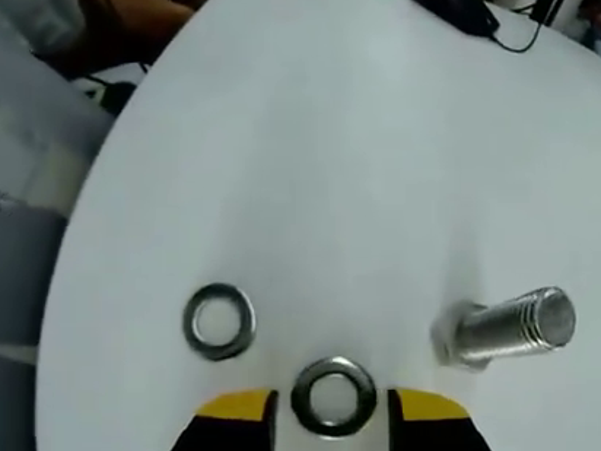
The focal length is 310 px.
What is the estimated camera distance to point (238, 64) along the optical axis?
0.211 m

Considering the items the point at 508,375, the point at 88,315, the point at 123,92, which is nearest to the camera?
the point at 508,375

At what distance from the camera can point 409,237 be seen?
0.473 feet

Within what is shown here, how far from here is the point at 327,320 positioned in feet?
0.429

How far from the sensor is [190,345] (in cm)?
13.0

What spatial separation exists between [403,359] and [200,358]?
0.300 feet

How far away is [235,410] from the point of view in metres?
0.081

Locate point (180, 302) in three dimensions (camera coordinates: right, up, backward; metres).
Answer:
(-0.059, -0.036, -0.139)

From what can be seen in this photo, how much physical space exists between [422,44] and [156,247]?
0.248m

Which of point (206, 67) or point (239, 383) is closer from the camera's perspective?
point (239, 383)

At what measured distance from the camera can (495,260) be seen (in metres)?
0.135

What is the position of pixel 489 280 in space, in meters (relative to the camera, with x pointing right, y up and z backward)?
(0.093, -0.026, -0.131)

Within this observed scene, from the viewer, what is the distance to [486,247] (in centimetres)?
13.9

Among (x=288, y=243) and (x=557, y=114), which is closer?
(x=288, y=243)

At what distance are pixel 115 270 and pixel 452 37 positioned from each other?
0.319 meters

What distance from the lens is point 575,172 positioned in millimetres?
155

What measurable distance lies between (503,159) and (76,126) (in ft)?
1.036
